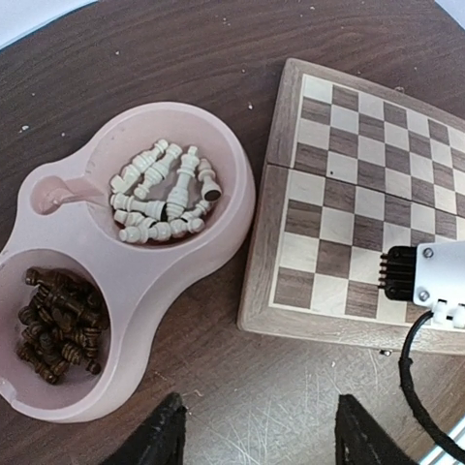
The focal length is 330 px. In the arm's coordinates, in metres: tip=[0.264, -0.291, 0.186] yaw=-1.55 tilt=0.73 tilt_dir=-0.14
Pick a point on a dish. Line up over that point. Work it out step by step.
Dish: at (241, 228)
Spot straight below the gripper: (230, 364)
Gap right in the picture: about 0.005 m
Gap up in the picture: about 0.109 m
Picture right, in the arm's axes = (cos(yaw), sin(yaw)) = (cos(-1.55), sin(-1.55)) = (0.021, -1.000)
Picture up, in the arm's axes = (-sin(yaw), cos(yaw)) = (1.000, 0.021)
Move = gap right * picture right + gap up * picture up = 0.005 * (0.021, -1.000) + 0.109 * (1.000, 0.021) = (0.109, -0.003) m
Goal = tip + move = (0.264, -0.291) + (0.109, -0.003) = (0.373, -0.294) m
Length of the move = sqrt(0.109^2 + (-0.003)^2) = 0.109 m
Lined up to begin with (within 0.02 m)? 0.109 >= 0.02, so no
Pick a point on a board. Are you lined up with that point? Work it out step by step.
Board: at (280, 126)
Spot straight below the gripper: (230, 364)
Gap right in the picture: about 0.038 m
Gap up in the picture: about 0.212 m
Picture right, in the arm's axes = (cos(yaw), sin(yaw)) = (cos(-1.55), sin(-1.55)) = (0.021, -1.000)
Picture up, in the arm's axes = (-sin(yaw), cos(yaw)) = (1.000, 0.021)
Move = gap right * picture right + gap up * picture up = 0.038 * (0.021, -1.000) + 0.212 * (1.000, 0.021) = (0.213, -0.034) m
Goal = tip + move = (0.264, -0.291) + (0.213, -0.034) = (0.477, -0.325) m
Length of the move = sqrt(0.213^2 + (-0.034)^2) = 0.216 m
Lined up (within 0.02 m)? 0.216 >= 0.02, so no
